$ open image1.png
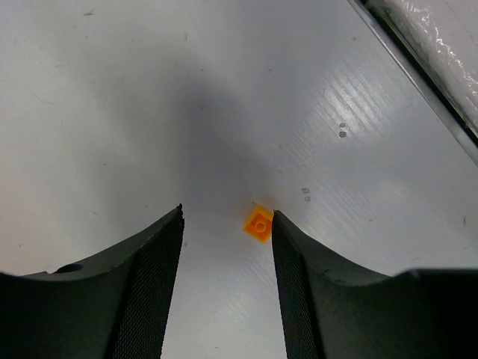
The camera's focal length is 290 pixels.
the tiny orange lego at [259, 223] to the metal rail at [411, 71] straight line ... 120 millimeters
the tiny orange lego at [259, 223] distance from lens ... 177 millimeters
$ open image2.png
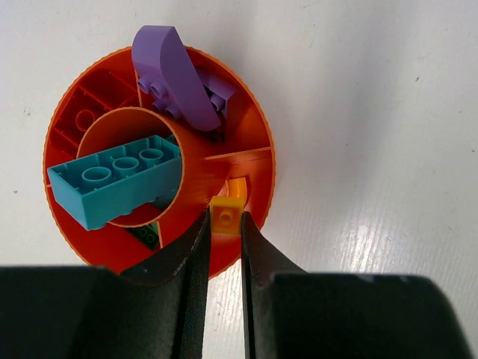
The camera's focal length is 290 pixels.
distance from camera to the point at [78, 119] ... 173 millimeters
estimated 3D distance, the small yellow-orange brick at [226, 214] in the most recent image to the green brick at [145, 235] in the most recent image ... 113 millimeters
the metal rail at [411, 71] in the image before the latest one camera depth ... 158 millimeters
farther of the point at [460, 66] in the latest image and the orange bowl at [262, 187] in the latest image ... The point at [460, 66] in the latest image
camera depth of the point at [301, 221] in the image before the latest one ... 182 millimeters
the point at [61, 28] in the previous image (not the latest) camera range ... 170 millimeters
